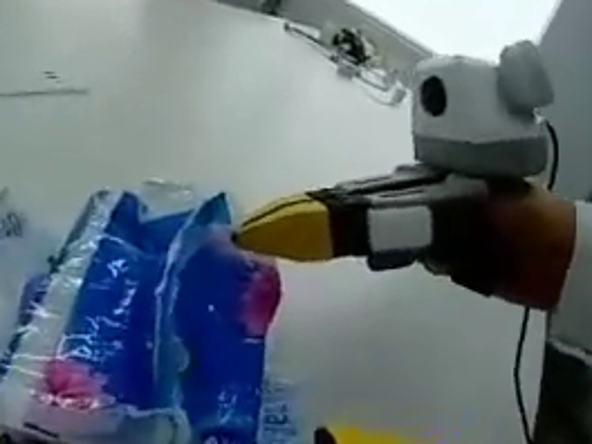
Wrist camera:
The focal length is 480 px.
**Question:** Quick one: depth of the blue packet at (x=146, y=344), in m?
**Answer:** Estimated at 0.167 metres.

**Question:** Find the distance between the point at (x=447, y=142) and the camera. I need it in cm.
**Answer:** It's 25.3 centimetres away.

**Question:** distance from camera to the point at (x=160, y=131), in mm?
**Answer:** 460 millimetres.

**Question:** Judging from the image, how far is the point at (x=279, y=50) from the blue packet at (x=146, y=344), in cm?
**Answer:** Approximately 107.7 centimetres.

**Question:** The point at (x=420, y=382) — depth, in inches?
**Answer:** 14.4 inches from the camera.

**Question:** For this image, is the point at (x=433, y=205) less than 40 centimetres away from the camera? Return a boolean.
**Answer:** true

